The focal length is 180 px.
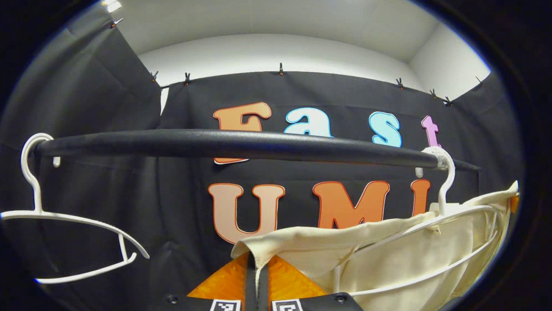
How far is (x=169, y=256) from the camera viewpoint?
55.9 cm

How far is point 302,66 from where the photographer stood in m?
0.94

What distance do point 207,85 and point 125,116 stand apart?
516 mm

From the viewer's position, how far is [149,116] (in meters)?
0.69

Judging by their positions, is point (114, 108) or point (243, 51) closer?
point (114, 108)

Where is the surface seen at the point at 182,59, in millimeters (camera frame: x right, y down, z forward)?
(-647, -831, 979)

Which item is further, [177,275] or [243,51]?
[243,51]

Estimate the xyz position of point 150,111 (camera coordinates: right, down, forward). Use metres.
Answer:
(-0.622, -0.272, 0.699)

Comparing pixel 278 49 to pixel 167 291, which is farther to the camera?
pixel 278 49

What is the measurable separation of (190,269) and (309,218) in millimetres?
652

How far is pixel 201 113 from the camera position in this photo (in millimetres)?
826

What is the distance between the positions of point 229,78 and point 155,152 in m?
0.98

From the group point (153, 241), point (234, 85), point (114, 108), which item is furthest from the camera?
point (234, 85)

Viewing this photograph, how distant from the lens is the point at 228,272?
90 millimetres

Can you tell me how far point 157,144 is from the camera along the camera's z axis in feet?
0.28

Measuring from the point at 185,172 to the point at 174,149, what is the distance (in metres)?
0.76

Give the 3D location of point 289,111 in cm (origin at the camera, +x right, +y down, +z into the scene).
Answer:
(6.8, -24.0, 82.5)

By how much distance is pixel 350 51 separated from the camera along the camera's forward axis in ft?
3.38

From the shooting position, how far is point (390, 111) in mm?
807

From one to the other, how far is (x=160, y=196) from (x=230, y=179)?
340 mm

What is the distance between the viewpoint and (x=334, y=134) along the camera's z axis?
0.78m

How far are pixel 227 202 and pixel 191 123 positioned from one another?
0.48 metres

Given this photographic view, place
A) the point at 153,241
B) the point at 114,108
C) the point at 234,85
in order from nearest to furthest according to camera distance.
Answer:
the point at 114,108 → the point at 153,241 → the point at 234,85
